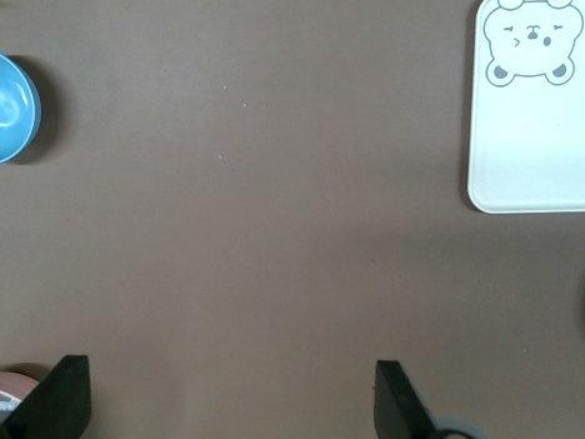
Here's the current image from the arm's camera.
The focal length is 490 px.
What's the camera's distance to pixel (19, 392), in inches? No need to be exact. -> 24 inches
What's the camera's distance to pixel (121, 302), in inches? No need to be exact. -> 25 inches
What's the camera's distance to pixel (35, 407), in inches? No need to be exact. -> 5 inches
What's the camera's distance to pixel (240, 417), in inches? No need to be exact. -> 27 inches
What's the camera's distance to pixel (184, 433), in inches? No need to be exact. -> 27 inches
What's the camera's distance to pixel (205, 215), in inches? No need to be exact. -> 25 inches
